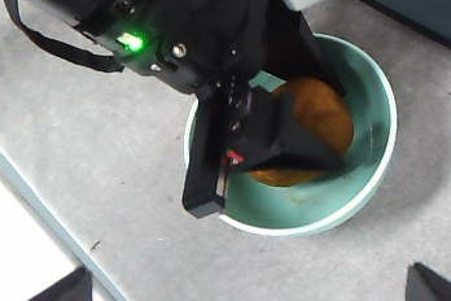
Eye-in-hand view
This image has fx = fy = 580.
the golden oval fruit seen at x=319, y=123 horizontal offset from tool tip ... 3.7 cm to the right
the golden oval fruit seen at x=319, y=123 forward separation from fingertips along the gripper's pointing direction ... 18.6 cm
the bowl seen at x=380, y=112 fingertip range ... 21.1 cm
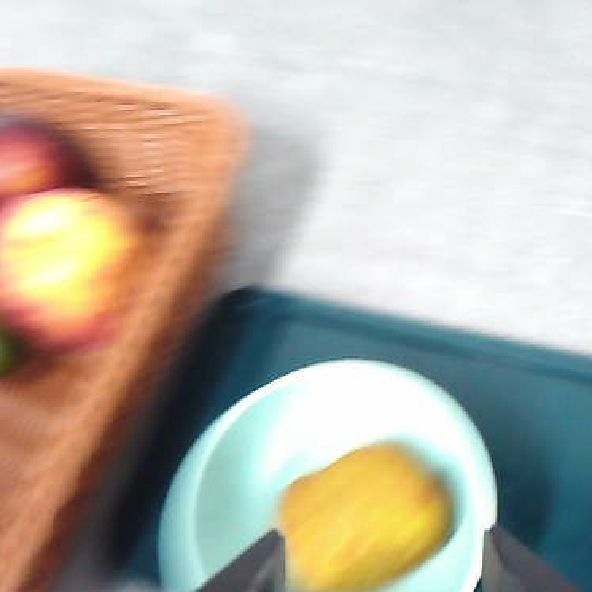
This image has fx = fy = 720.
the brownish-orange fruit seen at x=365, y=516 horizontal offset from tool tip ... 0.6 cm to the left
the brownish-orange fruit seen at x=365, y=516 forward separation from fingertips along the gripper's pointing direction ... 12.7 cm
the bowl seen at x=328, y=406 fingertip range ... 17.7 cm
